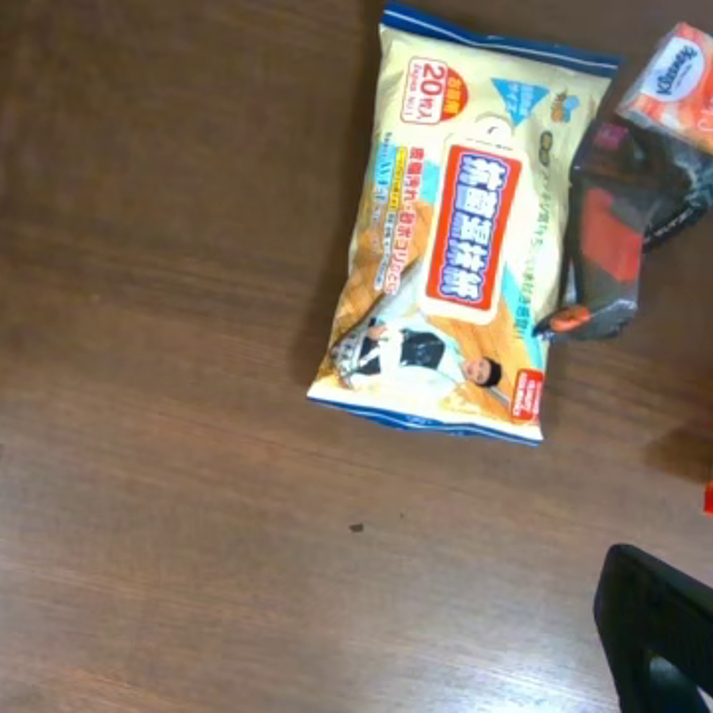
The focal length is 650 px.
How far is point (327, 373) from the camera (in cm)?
35.9
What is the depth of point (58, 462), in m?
0.377
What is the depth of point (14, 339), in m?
0.376
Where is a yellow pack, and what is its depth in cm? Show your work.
Position in the image: (432, 367)
Edges: (419, 429), (500, 37)
Span in the image = sqrt((500 - 419)^2 + (429 - 37)^2) = 400 px
Physical span: about 22.5 cm
Depth = focal length * physical span / span in the image = 650 * 22.5 / 400 = 36.6 cm
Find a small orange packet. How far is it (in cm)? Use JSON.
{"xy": [702, 98], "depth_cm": 35.7}
